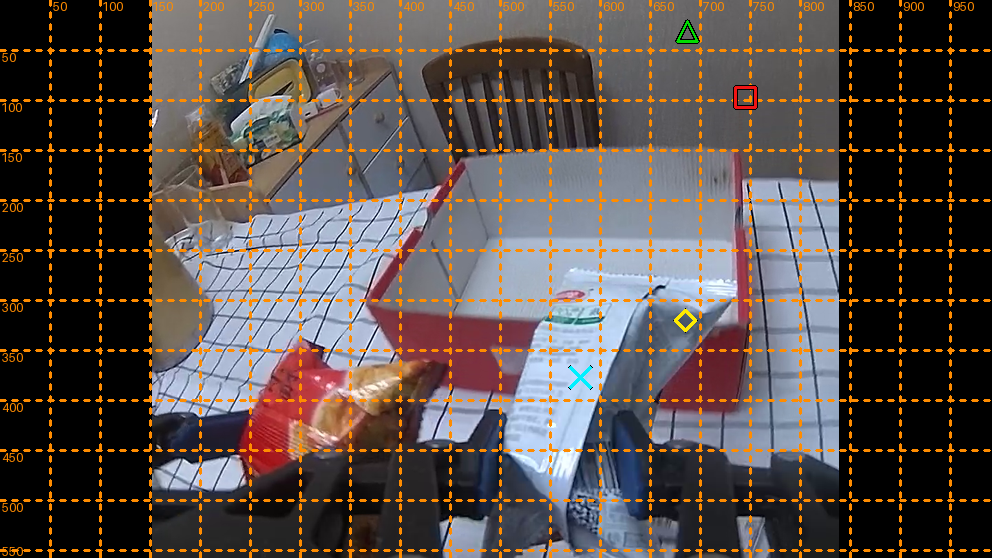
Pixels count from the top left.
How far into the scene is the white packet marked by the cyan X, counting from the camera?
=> 0.124 m.
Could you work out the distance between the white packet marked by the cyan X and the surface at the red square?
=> Estimated: 1.216 m.
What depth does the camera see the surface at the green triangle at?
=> 1.019 m or so.
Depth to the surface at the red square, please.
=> Depth: 1.085 m.
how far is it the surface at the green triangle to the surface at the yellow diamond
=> The distance is about 1.125 m.
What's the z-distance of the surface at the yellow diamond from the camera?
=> Around 0.135 m.
